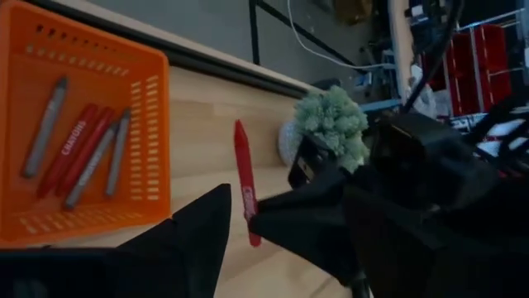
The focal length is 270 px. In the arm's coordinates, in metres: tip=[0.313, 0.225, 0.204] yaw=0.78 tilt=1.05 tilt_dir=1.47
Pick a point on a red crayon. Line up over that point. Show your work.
Red crayon: at (243, 170)
Where the gripper would land: (90, 207)
Gap right in the picture ≈ 0.008 m
Gap up in the picture ≈ 0.017 m
Picture right, in the arm's axes = (cos(yaw), sin(yaw)) = (cos(0.78), sin(0.78)) = (0.711, 0.703)
Picture up, in the arm's axes = (-sin(yaw), cos(yaw)) = (-0.703, 0.711)
Move = gap right × picture right + gap up × picture up = 0.008 × (0.711, 0.703) + 0.017 × (-0.703, 0.711) = (-0.006, 0.018) m
Target = tip + move = (0.313, 0.225) + (-0.006, 0.018) = (0.307, 0.243) m
Distance to move = √((-0.006)² + 0.018²) = 0.019 m
Lined up before moving (within 0.02 m)? 0.019 < 0.02, so yes
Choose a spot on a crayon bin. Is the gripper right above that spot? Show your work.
Crayon bin: at (24, 219)
Where the gripper would land: (90, 207)
Gap right in the picture ≈ -0.043 m
Gap up in the picture ≈ -0.009 m
Picture right, in the arm's axes = (cos(yaw), sin(yaw)) = (cos(0.78), sin(0.78)) = (0.711, 0.703)
Picture up, in the arm's axes = (-sin(yaw), cos(yaw)) = (-0.703, 0.711)
Move = gap right × picture right + gap up × picture up = -0.043 × (0.711, 0.703) + (-0.009) × (-0.703, 0.711) = (-0.024, -0.037) m
Target = tip + move = (0.313, 0.225) + (-0.024, -0.037) = (0.289, 0.188) m
Distance to move = √((-0.024)² + (-0.037)²) = 0.044 m
Lined up (within 0.02 m)? 0.044 ≥ 0.02, so no
